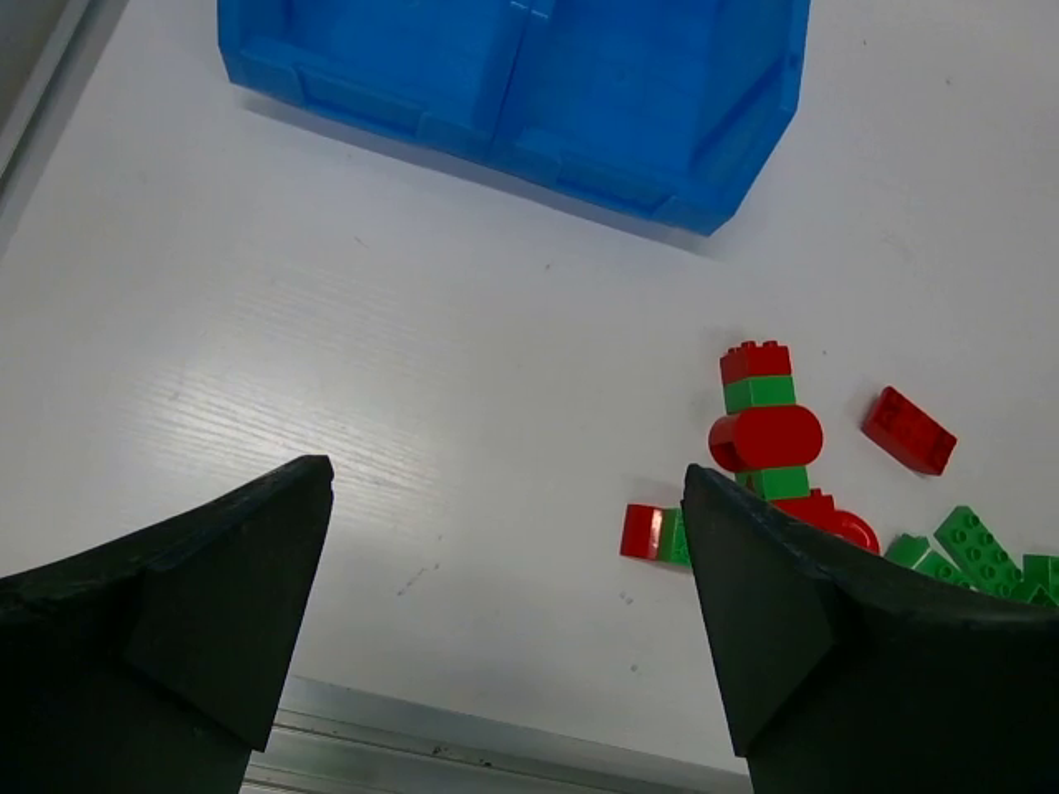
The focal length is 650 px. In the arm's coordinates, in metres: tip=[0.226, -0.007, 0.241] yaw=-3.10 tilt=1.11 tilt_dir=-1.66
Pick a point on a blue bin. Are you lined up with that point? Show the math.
Blue bin: at (649, 108)
Where the gripper would land, going straight down: (419, 515)
Offset right in the picture: about 0.147 m
Offset up in the picture: about 0.282 m
Picture right, in the arm's axes = (cos(yaw), sin(yaw)) = (cos(-3.10), sin(-3.10)) = (-0.999, -0.042)
Picture up, in the arm's axes = (-sin(yaw), cos(yaw)) = (0.042, -0.999)
Move = offset right * picture right + offset up * picture up = 0.147 * (-0.999, -0.042) + 0.282 * (0.042, -0.999) = (-0.135, -0.288) m
Target = tip + move = (0.226, -0.007) + (-0.135, -0.288) = (0.091, -0.295) m
Distance to move = sqrt((-0.135)^2 + (-0.288)^2) = 0.318 m
Lined up (within 0.02 m)? 0.318 >= 0.02, so no
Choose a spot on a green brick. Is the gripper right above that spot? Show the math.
Green brick: at (755, 392)
Where the gripper would land, going straight down: (419, 515)
Offset right in the picture: about 0.199 m
Offset up in the picture: about 0.077 m
Picture right, in the arm's axes = (cos(yaw), sin(yaw)) = (cos(-3.10), sin(-3.10)) = (-0.999, -0.042)
Picture up, in the arm's axes = (-sin(yaw), cos(yaw)) = (0.042, -0.999)
Move = offset right * picture right + offset up * picture up = 0.199 * (-0.999, -0.042) + 0.077 * (0.042, -0.999) = (-0.196, -0.085) m
Target = tip + move = (0.226, -0.007) + (-0.196, -0.085) = (0.030, -0.092) m
Distance to move = sqrt((-0.196)^2 + (-0.085)^2) = 0.214 m
Lined up (within 0.02 m)? 0.214 >= 0.02, so no
